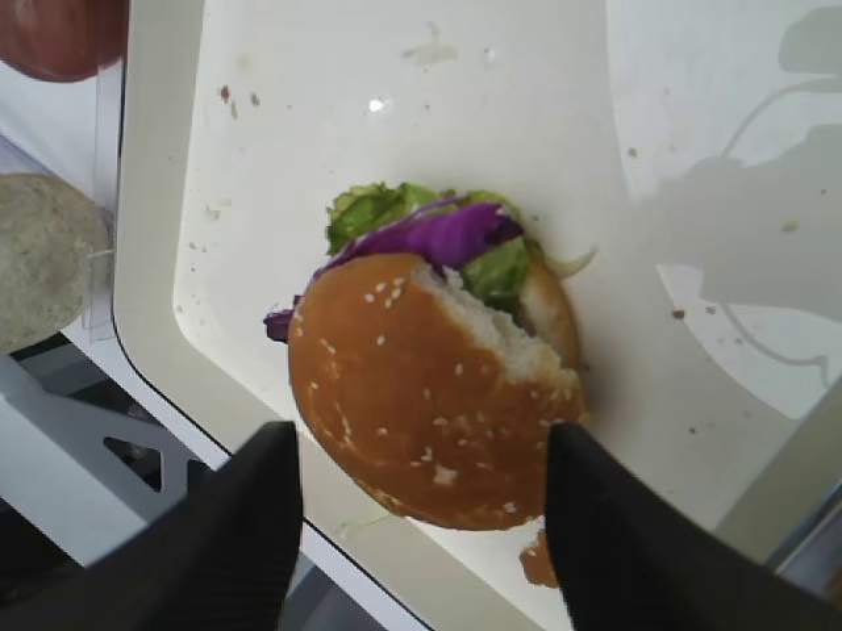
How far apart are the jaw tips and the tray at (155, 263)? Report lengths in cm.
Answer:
approx. 20.8 cm
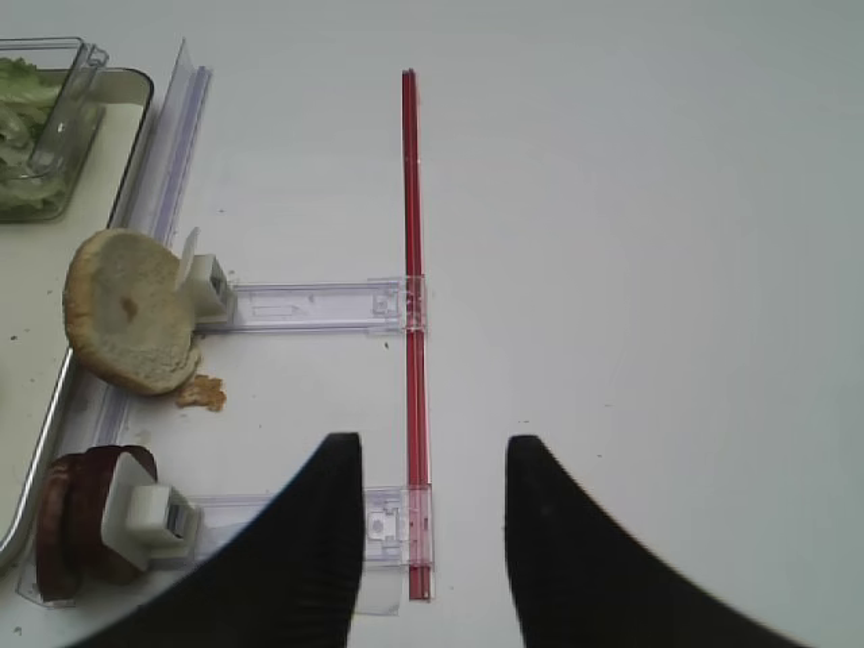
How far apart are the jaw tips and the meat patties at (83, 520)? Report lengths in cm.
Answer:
approx. 22.2 cm
